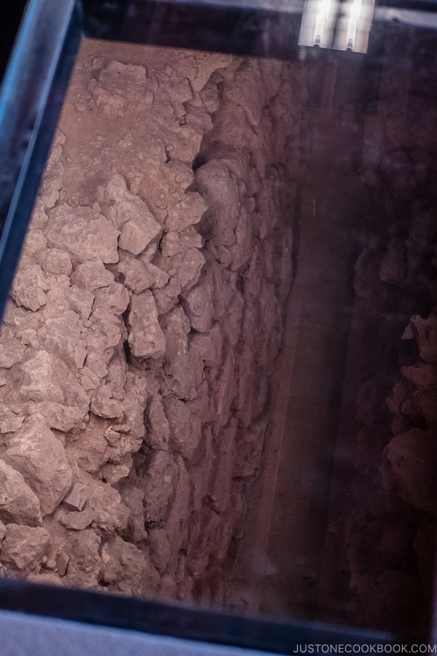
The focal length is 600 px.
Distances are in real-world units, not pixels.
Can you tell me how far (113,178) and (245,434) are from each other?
1349 millimetres

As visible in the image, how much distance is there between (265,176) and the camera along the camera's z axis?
3.18 meters

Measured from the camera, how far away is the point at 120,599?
110 cm

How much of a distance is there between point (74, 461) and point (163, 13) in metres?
1.37

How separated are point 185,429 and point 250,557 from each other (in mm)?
535

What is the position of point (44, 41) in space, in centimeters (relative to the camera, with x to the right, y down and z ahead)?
(-42, -69, 146)

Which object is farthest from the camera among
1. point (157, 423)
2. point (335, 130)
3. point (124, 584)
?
point (335, 130)

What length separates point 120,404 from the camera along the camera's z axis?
6.79ft

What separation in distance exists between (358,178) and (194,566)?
6.51 feet

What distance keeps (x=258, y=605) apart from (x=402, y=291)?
1664 millimetres

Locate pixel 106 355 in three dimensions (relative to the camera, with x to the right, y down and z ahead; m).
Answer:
(-0.39, 0.09, 2.09)

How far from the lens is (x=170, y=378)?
2.37 m

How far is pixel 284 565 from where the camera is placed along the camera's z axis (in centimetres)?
220

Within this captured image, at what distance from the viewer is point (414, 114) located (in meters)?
2.49

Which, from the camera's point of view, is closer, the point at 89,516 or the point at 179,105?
the point at 89,516

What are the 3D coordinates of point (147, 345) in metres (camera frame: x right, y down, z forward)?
(-0.26, 0.06, 2.20)

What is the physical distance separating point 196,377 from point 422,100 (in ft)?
4.52

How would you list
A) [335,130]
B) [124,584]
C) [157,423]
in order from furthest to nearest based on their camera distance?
[335,130], [157,423], [124,584]

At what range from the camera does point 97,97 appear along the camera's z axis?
2.27 meters

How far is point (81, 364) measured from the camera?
201 cm

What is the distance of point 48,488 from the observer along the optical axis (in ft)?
5.90

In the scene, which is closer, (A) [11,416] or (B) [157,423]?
(A) [11,416]
